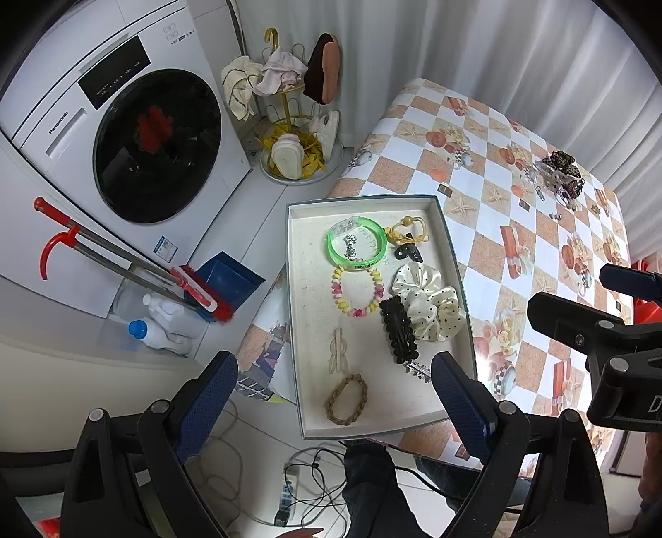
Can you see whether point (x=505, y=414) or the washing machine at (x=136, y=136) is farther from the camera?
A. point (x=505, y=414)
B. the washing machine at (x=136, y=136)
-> B
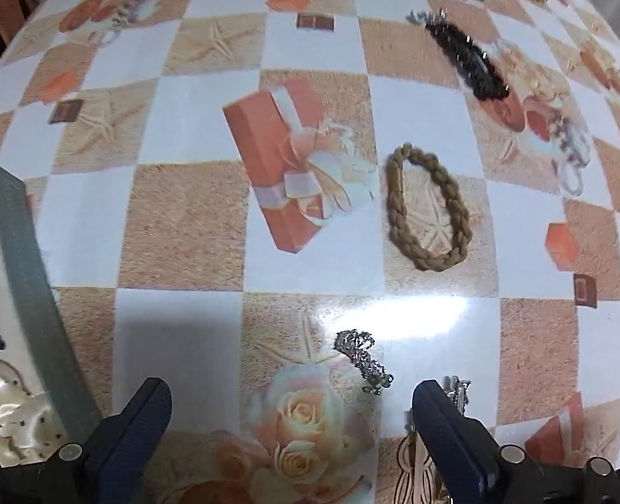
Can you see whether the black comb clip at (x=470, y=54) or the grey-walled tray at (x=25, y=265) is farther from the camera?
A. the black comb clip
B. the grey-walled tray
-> A
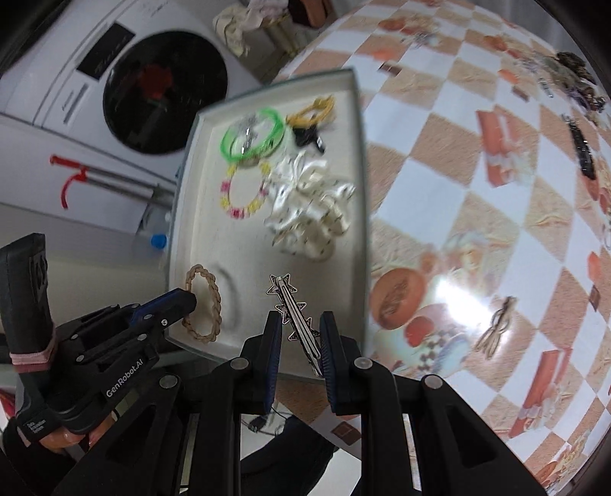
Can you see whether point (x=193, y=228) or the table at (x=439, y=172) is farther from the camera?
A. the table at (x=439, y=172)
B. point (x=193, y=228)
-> B
